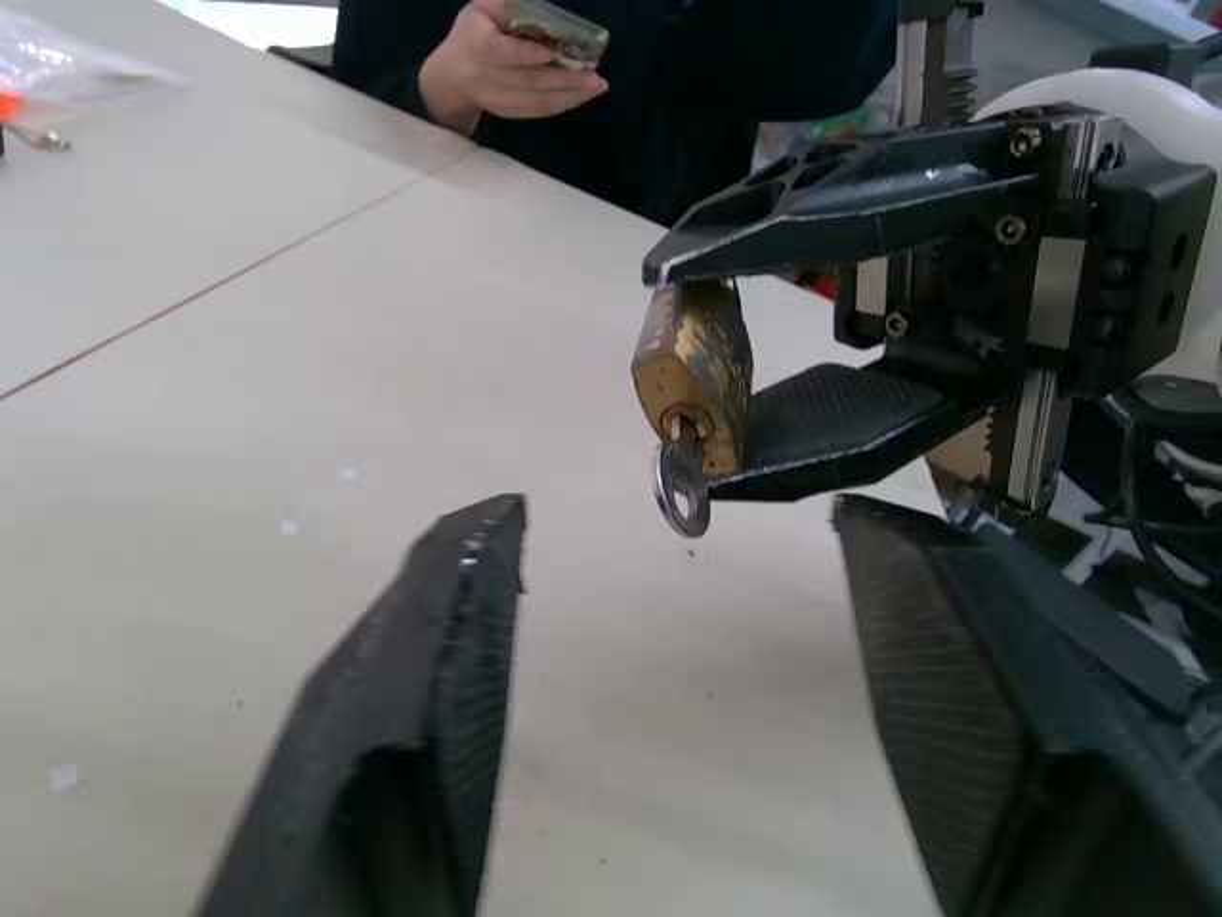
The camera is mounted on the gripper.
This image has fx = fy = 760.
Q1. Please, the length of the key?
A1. 16 millimeters.

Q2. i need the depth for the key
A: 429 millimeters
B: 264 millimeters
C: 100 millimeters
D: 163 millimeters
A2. C

